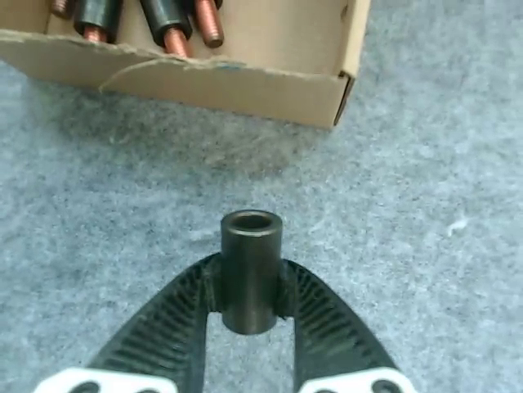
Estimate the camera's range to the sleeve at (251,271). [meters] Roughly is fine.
0.11 m

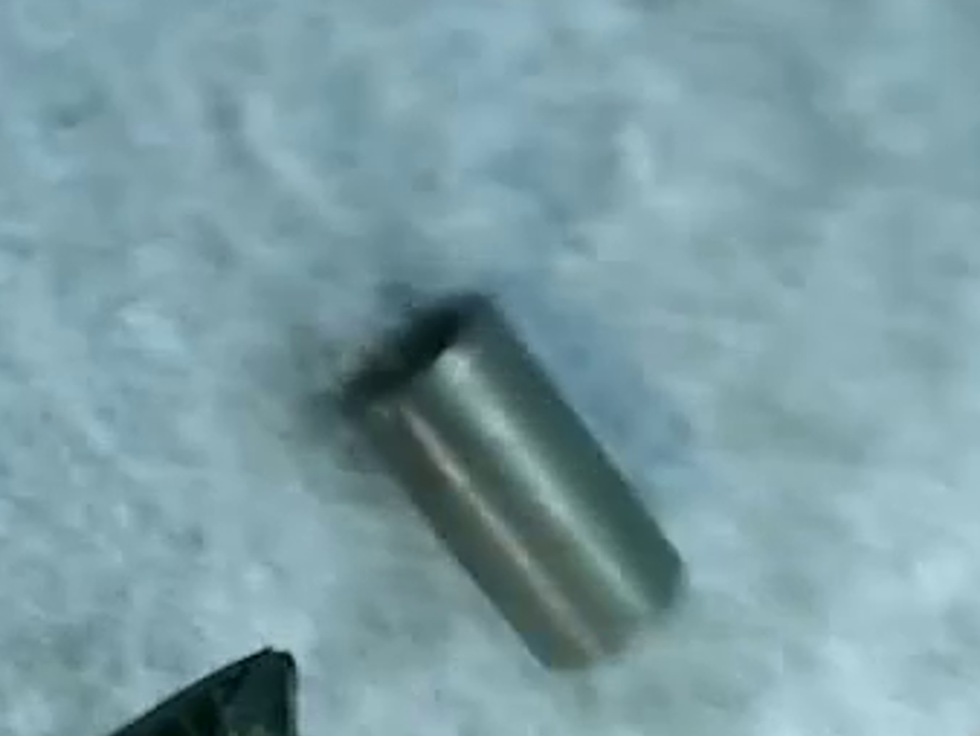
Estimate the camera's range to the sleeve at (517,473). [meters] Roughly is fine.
0.12 m

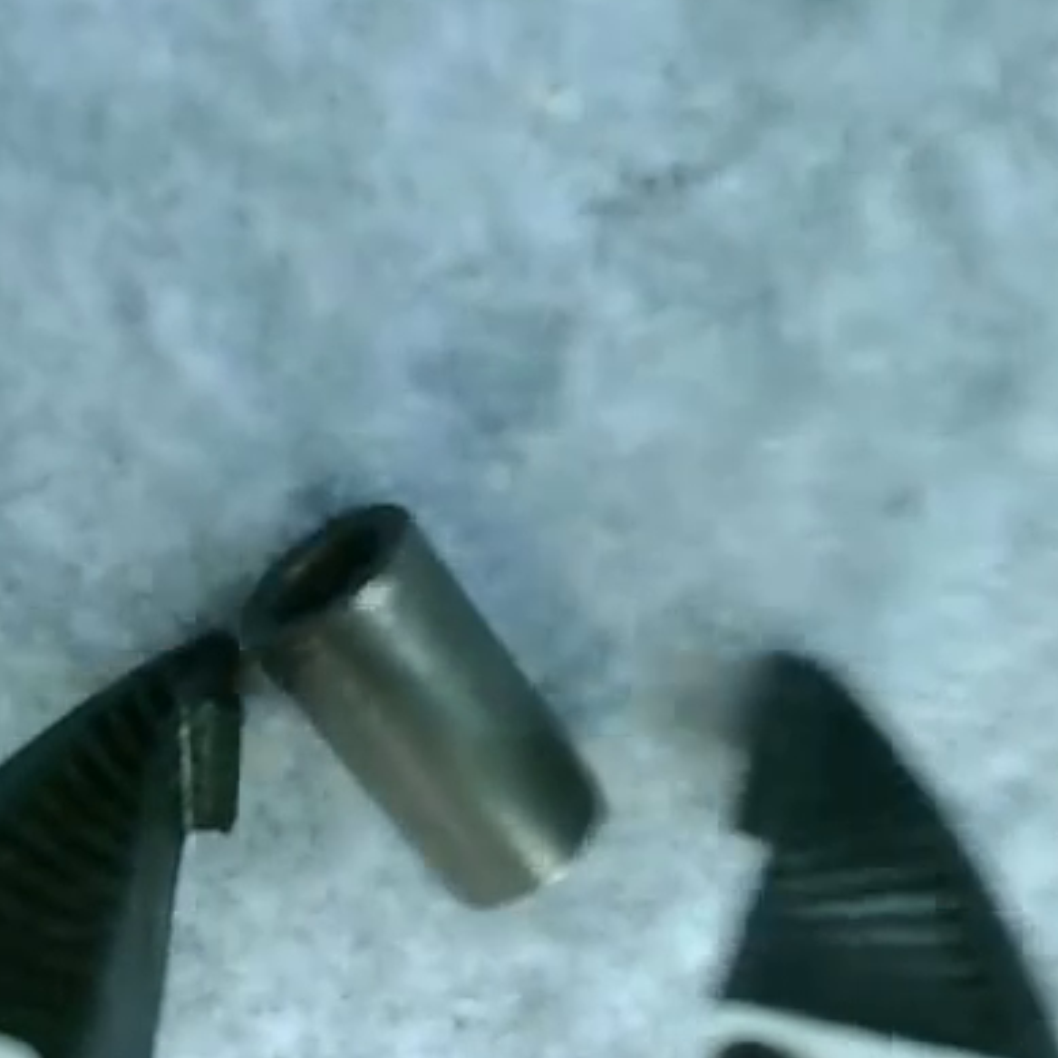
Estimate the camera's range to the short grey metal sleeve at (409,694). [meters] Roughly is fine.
0.10 m

